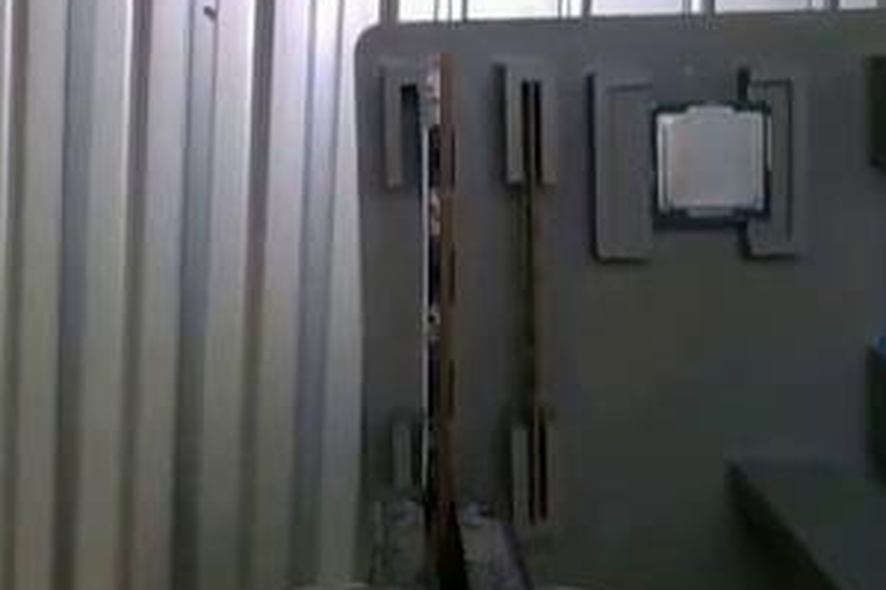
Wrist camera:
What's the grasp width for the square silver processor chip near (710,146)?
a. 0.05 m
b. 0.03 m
b
